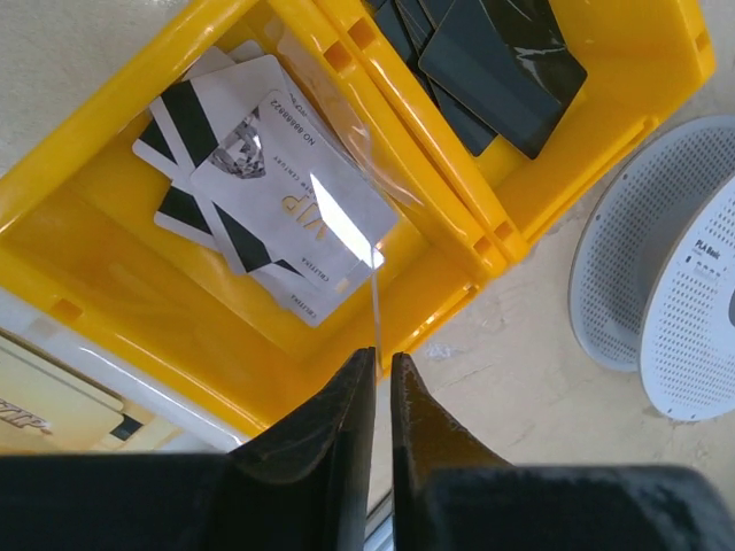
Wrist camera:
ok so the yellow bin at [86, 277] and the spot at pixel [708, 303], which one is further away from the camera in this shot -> The spot at pixel [708, 303].
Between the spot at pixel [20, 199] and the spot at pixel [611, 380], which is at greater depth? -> The spot at pixel [611, 380].
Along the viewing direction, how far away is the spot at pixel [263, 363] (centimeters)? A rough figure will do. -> 24 cm.
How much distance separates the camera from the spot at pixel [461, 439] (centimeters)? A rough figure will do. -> 8 cm.
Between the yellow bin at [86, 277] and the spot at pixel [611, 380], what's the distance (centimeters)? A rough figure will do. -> 37 cm.
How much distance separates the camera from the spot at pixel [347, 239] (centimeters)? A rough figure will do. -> 25 cm.
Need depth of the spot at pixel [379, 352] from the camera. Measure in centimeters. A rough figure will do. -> 25 cm.
